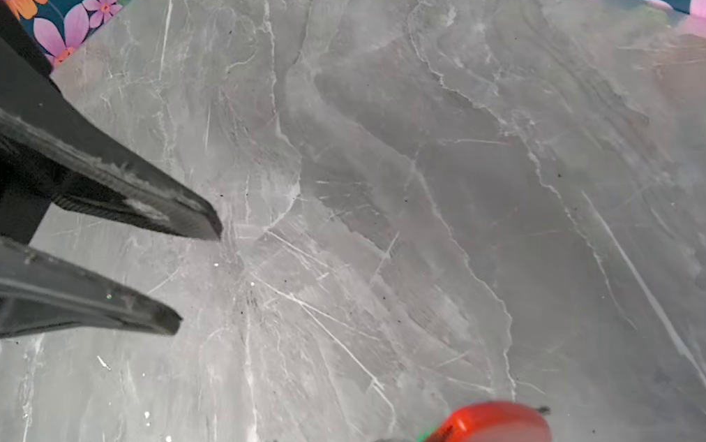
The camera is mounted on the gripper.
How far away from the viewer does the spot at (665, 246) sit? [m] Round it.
About 0.38 metres from the camera.

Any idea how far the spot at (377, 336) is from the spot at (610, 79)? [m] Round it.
I'd say 0.28 metres.

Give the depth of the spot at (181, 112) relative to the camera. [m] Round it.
It's 0.49 metres away.

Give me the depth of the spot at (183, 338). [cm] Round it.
It's 37 centimetres away.

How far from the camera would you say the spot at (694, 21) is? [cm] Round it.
That's 48 centimetres.

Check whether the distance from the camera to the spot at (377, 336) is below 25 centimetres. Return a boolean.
False

